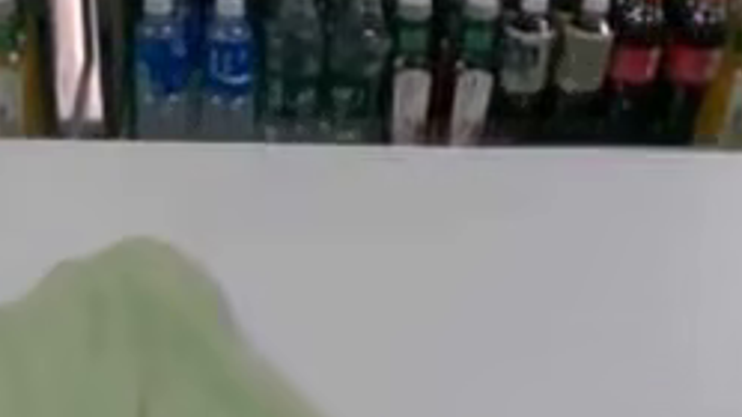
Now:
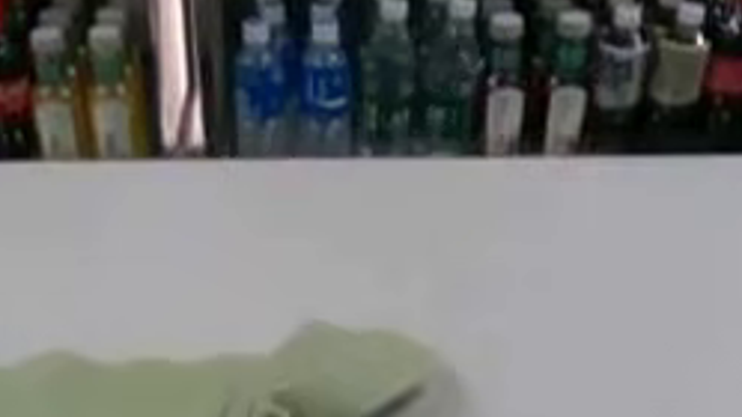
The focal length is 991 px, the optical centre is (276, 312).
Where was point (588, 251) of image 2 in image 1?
[540, 254]
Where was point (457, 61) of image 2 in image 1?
[364, 40]
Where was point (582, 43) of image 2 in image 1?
[490, 26]
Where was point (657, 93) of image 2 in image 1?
[561, 80]
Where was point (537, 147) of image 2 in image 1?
[444, 131]
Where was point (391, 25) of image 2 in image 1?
[298, 0]
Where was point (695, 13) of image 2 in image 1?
[600, 1]
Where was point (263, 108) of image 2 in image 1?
[165, 82]
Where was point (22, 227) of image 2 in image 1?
out of view
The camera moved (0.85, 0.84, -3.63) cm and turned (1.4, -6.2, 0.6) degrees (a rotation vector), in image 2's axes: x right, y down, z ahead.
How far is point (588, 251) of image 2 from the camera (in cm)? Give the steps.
Same point in image 1: (540, 254)
Lens distortion: small
Corrected for the turn = (540, 254) rotated by (-1.4, 6.2, -0.6) degrees = (658, 273)
Parallax in x = 658 - 588 = 70 px
Pixels from centre = 658 - 276 = 382 px
Depth = (focal length * move right - pixels from centre * move ahead) / parallax = (991 * 0.85 - 382 * (-3.63)) / 70 = (842.35 - (-1386.66)) / 70 = 2229.01 / 70 = 31.8 cm
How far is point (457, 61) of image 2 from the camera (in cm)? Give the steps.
Same point in image 1: (364, 40)
Lens distortion: small
Corrected for the turn = (364, 40) rotated by (-1.4, 6.2, -0.6) degrees = (470, 60)
Parallax in x = 470 - 457 = 13 px
Pixels from centre = 470 - 276 = 194 px
Depth = (focal length * move right - pixels from centre * move ahead) / parallax = (991 * 0.85 - 194 * (-3.63)) / 13 = (842.35 - (-704.22)) / 13 = 1546.57 / 13 = 119.0 cm
